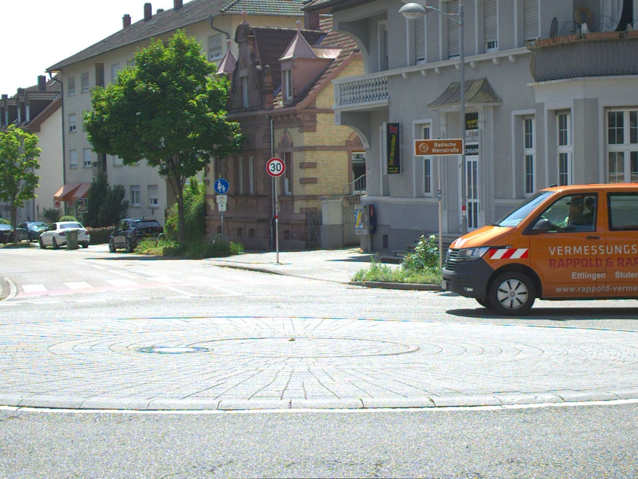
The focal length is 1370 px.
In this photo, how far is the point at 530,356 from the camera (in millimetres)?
13620

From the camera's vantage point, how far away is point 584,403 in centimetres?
967

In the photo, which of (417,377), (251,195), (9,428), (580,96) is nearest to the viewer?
(9,428)

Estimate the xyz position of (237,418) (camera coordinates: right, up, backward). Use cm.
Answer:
(-54, -118, -909)

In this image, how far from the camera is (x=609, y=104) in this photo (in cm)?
3228

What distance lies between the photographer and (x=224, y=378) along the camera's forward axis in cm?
1130

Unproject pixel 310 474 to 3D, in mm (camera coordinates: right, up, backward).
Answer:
(-46, -1257, -7377)

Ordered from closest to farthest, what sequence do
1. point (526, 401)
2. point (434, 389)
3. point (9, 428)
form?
point (9, 428)
point (526, 401)
point (434, 389)

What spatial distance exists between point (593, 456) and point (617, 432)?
868 mm

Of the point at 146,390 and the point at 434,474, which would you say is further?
the point at 146,390

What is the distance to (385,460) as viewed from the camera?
7701mm

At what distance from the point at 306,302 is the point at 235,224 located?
126ft

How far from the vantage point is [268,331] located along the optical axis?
16.4m

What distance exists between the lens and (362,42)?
55.0m

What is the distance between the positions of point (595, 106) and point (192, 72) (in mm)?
26135

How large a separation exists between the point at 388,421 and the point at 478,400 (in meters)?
1.02

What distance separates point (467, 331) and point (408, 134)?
25.3 m

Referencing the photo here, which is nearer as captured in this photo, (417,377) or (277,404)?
(277,404)

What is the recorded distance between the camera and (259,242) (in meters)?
57.8

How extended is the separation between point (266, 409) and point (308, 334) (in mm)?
6931

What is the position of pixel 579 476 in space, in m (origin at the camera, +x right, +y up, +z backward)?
(1.41, -1.27, -7.36)

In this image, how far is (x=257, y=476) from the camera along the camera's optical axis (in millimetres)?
7309

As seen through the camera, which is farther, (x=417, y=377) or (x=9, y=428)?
(x=417, y=377)
